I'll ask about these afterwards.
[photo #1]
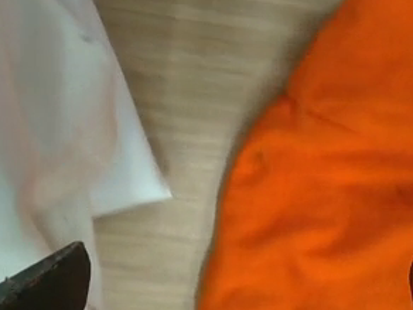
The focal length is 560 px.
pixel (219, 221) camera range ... 250 mm
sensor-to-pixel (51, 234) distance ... 180 mm
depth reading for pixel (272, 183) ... 244 mm
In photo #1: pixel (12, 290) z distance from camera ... 110 mm
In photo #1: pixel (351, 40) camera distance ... 226 mm
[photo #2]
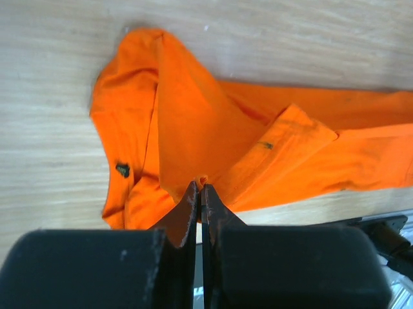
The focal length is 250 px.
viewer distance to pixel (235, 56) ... 291 mm
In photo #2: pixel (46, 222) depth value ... 303 mm
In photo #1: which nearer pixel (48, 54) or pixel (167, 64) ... pixel (48, 54)
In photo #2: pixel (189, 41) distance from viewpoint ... 266 mm
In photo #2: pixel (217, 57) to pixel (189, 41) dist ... 38 mm
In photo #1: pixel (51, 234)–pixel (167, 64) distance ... 86 mm
